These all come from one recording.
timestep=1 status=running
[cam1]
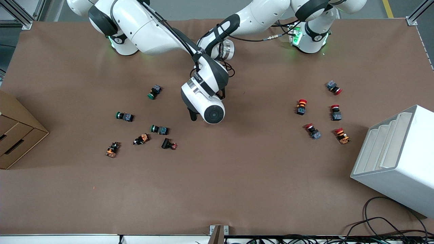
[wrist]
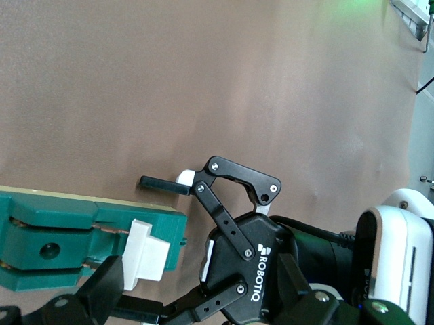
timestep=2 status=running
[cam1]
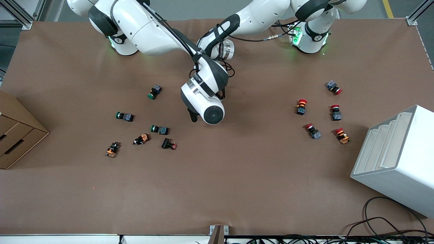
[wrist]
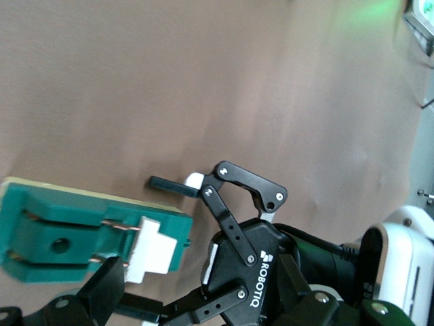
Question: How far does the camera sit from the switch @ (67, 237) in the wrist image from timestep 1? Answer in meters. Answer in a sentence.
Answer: From where the picture was taken, the switch @ (67, 237) in the wrist image from timestep 1 is about 0.139m away.

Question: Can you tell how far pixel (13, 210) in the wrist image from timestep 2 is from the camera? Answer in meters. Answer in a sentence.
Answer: The range from the camera to pixel (13, 210) in the wrist image from timestep 2 is 0.138m.

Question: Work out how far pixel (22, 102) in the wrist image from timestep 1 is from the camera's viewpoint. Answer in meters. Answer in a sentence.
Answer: Pixel (22, 102) in the wrist image from timestep 1 has a depth from the camera of 0.158m.

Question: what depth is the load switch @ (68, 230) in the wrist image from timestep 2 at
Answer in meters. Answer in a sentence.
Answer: The camera sees the load switch @ (68, 230) in the wrist image from timestep 2 at a depth of 0.138m.

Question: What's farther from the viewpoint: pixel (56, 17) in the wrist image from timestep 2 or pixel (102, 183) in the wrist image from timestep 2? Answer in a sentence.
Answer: Measured from the camera, the farther of pixel (56, 17) in the wrist image from timestep 2 and pixel (102, 183) in the wrist image from timestep 2 is pixel (102, 183) in the wrist image from timestep 2.

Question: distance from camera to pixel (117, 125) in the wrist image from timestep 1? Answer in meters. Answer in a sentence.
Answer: As far as I can tell, pixel (117, 125) in the wrist image from timestep 1 is 0.194m from the camera.

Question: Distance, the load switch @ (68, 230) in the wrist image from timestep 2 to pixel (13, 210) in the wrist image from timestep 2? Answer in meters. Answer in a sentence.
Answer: Measured in 3D, the distance from the load switch @ (68, 230) in the wrist image from timestep 2 to pixel (13, 210) in the wrist image from timestep 2 is 0.032m.

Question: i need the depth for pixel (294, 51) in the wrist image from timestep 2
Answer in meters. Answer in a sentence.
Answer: As far as I can tell, pixel (294, 51) in the wrist image from timestep 2 is 0.294m from the camera.

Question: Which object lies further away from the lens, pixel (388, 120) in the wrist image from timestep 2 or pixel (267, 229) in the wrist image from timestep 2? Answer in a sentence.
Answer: Checking pixel (388, 120) in the wrist image from timestep 2 against pixel (267, 229) in the wrist image from timestep 2, the farther from the camera turns out to be pixel (388, 120) in the wrist image from timestep 2.

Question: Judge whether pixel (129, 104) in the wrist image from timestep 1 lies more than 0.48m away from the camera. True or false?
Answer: False

